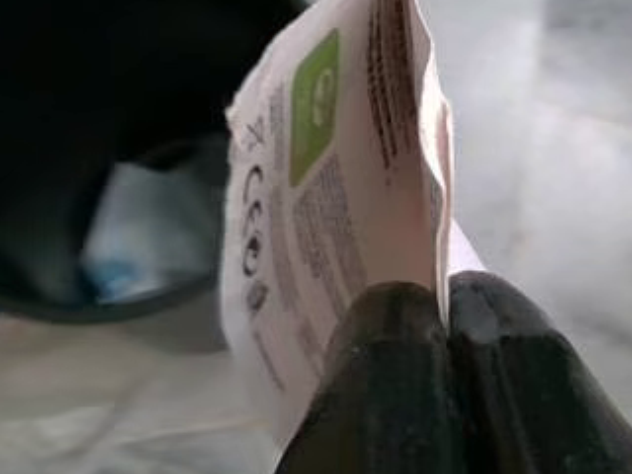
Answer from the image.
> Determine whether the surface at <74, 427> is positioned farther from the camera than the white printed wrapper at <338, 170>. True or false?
True.
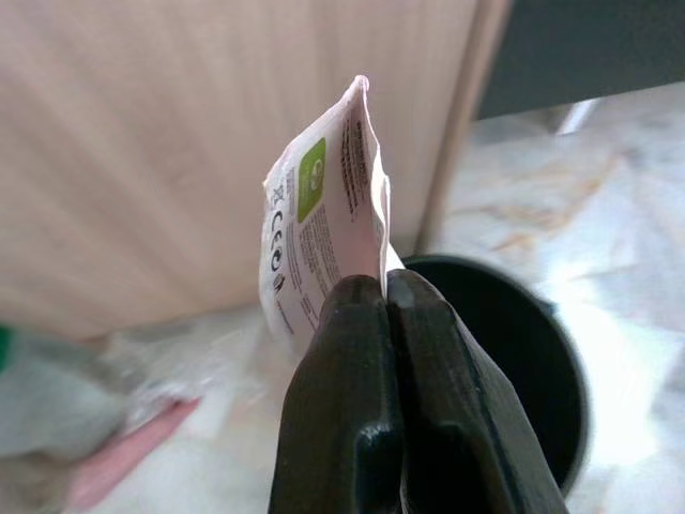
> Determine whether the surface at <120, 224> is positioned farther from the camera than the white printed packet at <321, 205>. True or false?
True.
